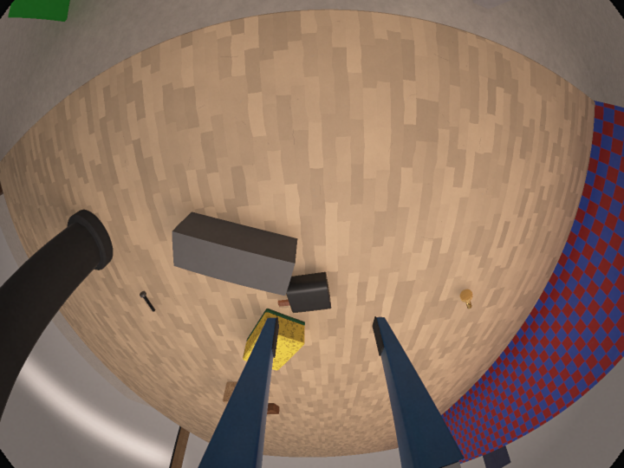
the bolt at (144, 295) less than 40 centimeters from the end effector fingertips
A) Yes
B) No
A
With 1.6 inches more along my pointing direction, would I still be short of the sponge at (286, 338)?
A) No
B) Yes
B
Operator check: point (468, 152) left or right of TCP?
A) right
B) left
A
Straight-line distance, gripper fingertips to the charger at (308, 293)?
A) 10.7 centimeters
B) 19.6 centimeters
A
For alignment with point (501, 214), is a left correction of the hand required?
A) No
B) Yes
A
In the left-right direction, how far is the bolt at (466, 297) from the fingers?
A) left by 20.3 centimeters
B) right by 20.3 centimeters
B
